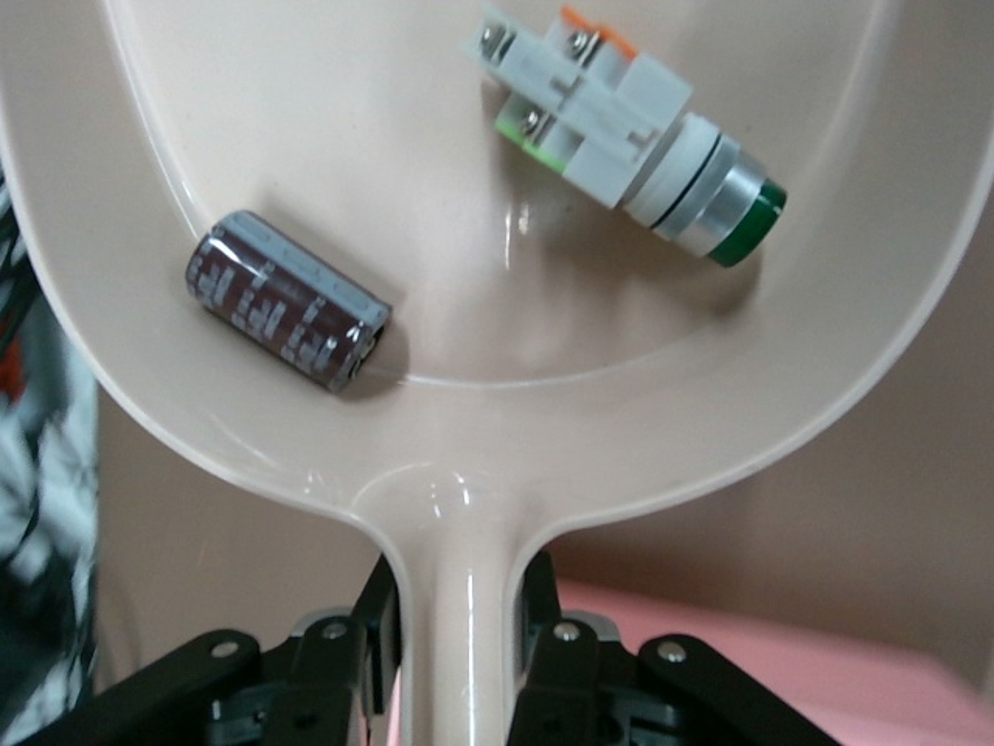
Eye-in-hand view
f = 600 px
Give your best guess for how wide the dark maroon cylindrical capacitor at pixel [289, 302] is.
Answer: ~3.1 centimeters
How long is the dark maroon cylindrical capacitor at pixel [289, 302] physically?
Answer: ~5.7 centimeters
